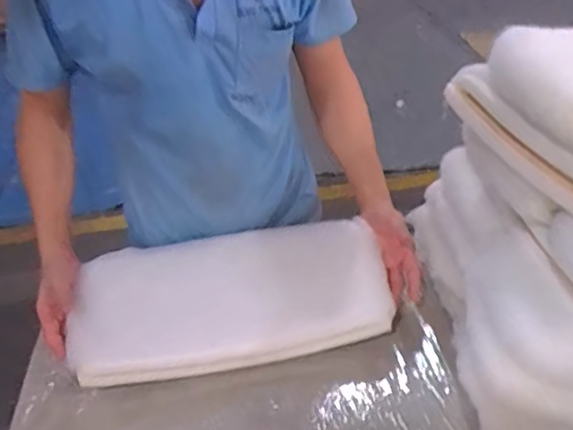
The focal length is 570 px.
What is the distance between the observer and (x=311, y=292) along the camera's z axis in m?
0.87

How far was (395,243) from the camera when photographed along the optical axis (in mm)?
911

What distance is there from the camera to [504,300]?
654mm

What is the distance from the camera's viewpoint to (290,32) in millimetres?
837

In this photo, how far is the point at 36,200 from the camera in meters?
1.12

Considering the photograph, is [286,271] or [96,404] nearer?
[96,404]

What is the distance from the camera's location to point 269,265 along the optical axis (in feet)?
2.97

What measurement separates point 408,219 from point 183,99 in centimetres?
40.7

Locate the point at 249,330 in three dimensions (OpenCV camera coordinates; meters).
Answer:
(-0.054, 0.168, 0.831)

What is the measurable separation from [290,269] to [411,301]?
19.5cm

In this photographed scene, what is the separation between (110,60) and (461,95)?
0.48 meters

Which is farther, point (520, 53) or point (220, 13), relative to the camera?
point (220, 13)

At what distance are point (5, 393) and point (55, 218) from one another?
938mm

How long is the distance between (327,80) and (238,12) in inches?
8.65

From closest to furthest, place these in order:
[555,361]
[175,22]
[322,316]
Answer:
[555,361]
[175,22]
[322,316]

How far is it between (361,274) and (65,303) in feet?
1.42

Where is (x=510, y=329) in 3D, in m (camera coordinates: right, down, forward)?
(0.251, 0.128, 0.644)

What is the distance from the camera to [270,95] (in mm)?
885

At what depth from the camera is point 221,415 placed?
79.7 cm

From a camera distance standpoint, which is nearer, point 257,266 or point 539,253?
point 539,253

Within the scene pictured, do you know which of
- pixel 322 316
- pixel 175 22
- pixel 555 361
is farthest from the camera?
pixel 322 316

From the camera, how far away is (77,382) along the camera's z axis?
30.96 inches

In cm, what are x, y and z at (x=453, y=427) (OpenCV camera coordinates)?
(20.9, 26.5, 71.6)
